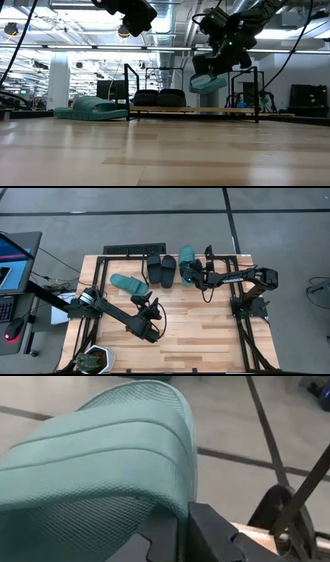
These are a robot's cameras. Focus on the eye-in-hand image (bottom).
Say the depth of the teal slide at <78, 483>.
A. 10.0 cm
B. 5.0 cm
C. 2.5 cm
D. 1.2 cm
A.
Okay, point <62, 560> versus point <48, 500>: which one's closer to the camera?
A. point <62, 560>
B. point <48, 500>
B.
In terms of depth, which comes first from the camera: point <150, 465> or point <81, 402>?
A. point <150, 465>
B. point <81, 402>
A.
